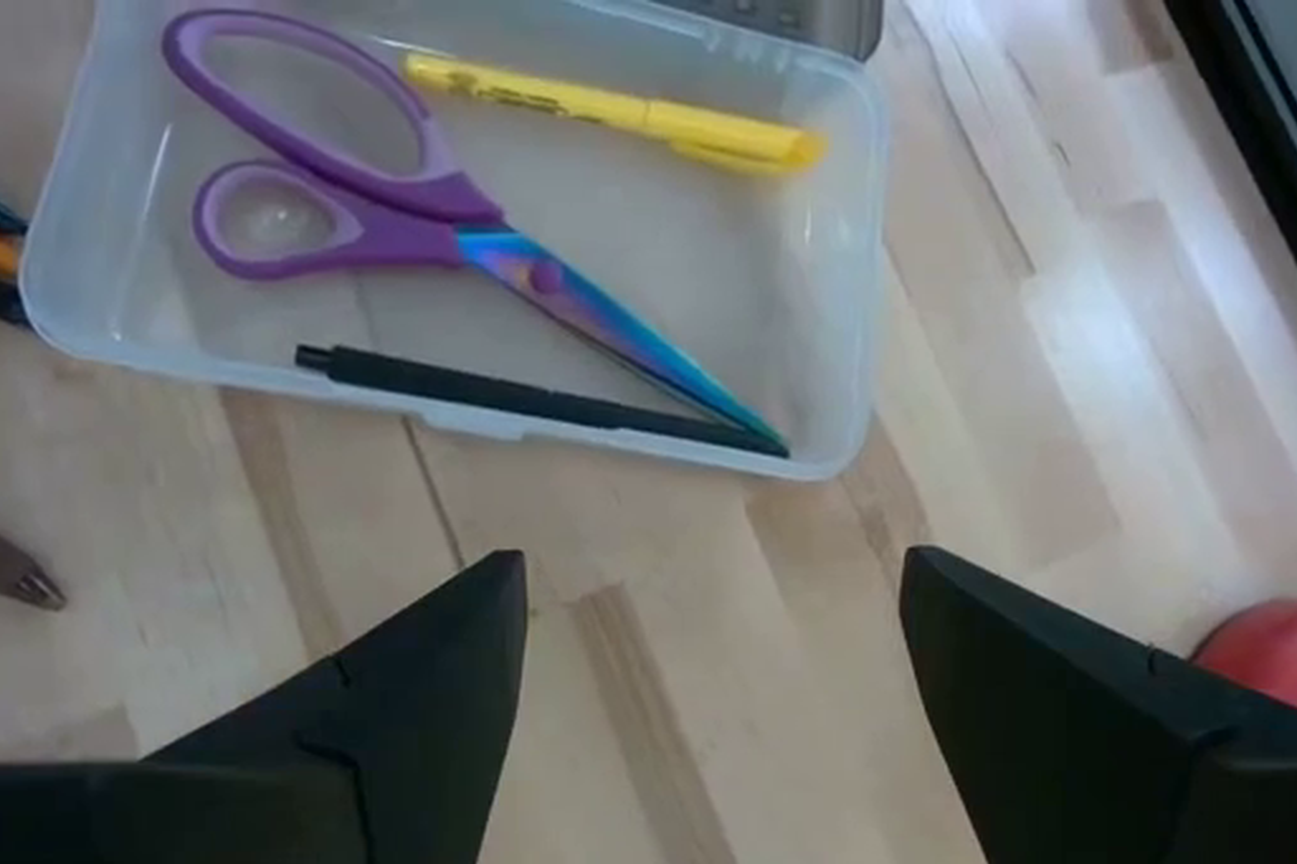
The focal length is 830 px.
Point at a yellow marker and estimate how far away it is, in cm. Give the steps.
Position in the image: (609, 107)
Edge pixels: (404, 73), (818, 160)
Size in pixels = sqrt((818 - 404)^2 + (160 - 73)^2) = 423 px
Physical size ≈ 13.3 cm
Distance from the camera = focal length * physical size / size in pixels = 830 * 13.3 / 423 = 26.1 cm
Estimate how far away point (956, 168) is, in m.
0.306
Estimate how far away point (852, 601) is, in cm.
26.0
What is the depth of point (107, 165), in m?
0.210
